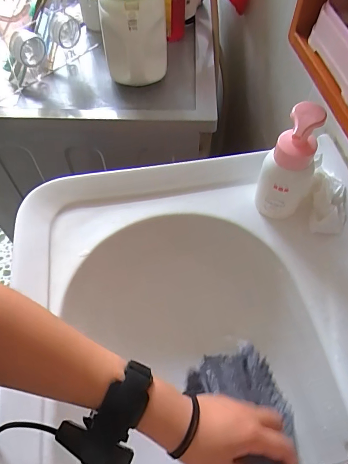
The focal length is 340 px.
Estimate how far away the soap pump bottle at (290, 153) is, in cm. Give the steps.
Edge pixels: (305, 101), (275, 219)
Physical size ≈ 15.4 cm
Size in the image = √((305 − 275)² + (219 − 101)²) = 122 px
Distance = focal length × physical size / size in the image = 340 × 15.4 / 122 = 42.9 cm
